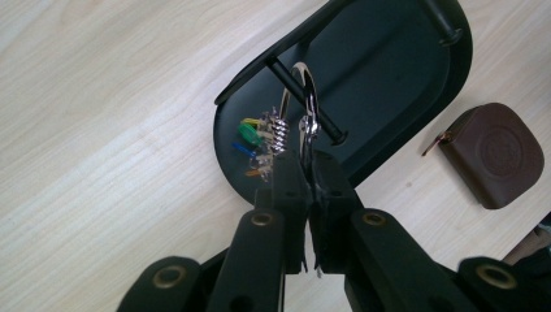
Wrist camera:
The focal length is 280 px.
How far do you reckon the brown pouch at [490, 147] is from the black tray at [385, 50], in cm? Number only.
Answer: 15.4
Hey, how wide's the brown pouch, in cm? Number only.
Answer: 10.8
